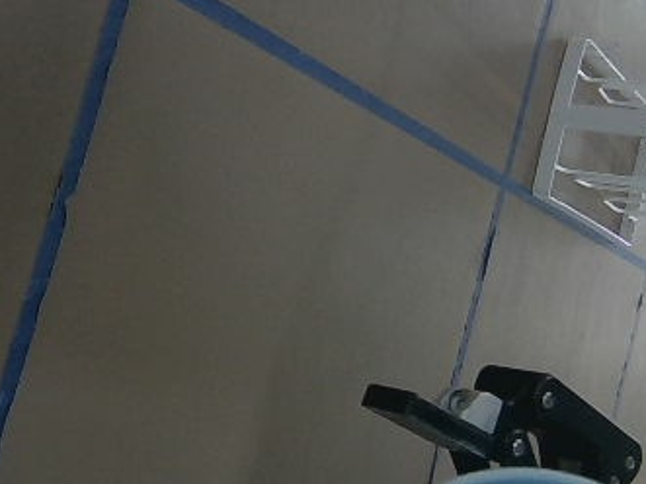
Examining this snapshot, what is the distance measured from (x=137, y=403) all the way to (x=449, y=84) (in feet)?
0.984

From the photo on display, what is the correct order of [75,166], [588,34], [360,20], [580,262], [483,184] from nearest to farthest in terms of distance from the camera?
[75,166]
[360,20]
[483,184]
[588,34]
[580,262]

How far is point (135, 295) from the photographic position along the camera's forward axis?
15.69 inches

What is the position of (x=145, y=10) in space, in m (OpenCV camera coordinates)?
(-0.074, -0.097, 0.372)

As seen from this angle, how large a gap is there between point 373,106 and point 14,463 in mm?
280

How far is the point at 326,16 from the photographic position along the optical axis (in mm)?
473

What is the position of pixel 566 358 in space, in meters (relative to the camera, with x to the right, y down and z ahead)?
(0.222, 0.106, 0.855)

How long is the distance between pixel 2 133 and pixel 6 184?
19 mm

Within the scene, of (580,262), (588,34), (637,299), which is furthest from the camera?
(637,299)

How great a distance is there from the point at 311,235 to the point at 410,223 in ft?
0.348

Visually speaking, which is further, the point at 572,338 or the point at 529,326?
the point at 572,338

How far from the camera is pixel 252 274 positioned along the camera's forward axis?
1.518ft

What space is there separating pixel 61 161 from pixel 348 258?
0.219m

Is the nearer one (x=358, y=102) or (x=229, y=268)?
(x=229, y=268)

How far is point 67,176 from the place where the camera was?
0.356 metres

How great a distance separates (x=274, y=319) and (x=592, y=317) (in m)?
0.495

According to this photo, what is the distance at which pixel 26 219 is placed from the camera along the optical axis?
34.3 cm

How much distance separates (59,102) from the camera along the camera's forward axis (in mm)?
346

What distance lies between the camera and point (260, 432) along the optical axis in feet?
1.620

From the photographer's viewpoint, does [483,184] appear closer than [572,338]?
Yes

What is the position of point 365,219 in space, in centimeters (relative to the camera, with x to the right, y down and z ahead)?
(2.5, -1.3, 54.0)

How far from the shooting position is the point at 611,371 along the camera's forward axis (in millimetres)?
970

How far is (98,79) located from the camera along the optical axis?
35.9cm
